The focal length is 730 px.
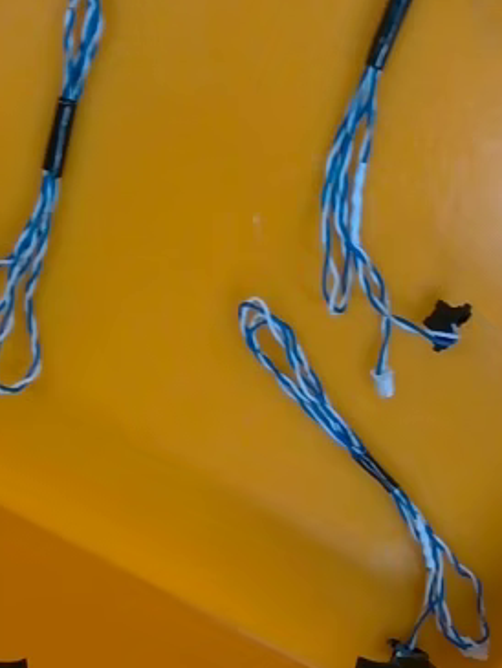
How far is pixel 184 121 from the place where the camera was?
18.9 centimetres

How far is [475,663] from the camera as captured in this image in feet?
0.867

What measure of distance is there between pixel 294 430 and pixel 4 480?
94 mm

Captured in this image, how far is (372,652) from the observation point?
0.261 meters

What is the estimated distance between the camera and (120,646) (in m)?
0.219

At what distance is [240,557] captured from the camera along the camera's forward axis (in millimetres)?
243

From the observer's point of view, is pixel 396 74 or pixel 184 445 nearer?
pixel 396 74

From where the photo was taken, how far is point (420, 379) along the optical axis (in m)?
0.221

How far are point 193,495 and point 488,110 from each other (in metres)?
0.142

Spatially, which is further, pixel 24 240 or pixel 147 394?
pixel 147 394

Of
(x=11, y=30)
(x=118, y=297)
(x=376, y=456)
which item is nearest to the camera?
(x=11, y=30)

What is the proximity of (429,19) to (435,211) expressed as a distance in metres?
0.049

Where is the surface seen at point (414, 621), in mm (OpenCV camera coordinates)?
(57, 100, 257)

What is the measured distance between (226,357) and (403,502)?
0.074m

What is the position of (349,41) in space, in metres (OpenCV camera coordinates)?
(0.025, -0.074, 0.185)

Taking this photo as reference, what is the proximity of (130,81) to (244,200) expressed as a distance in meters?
0.043

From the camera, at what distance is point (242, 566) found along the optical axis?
0.244 metres

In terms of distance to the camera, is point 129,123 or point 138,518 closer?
point 129,123

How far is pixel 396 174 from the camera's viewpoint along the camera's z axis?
19.8 centimetres

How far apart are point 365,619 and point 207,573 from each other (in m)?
0.058

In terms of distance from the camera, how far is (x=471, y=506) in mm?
239

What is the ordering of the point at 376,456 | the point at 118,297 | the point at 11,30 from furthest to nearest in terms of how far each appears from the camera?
the point at 376,456, the point at 118,297, the point at 11,30

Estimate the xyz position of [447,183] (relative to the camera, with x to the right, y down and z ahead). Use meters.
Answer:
(0.053, -0.041, 0.200)
